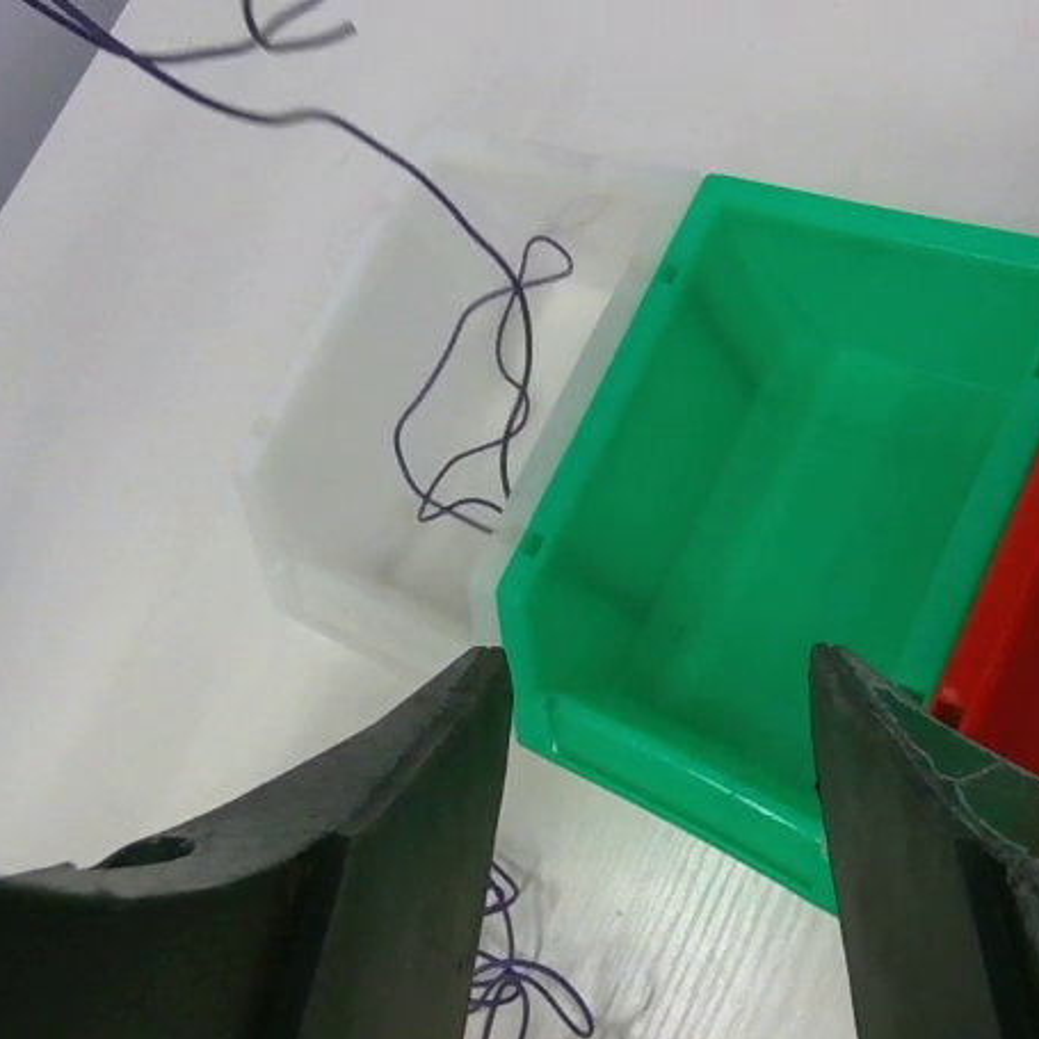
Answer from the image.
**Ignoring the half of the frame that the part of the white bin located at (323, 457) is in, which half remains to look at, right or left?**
Right

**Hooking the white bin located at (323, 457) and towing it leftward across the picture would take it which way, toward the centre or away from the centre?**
Away from the centre

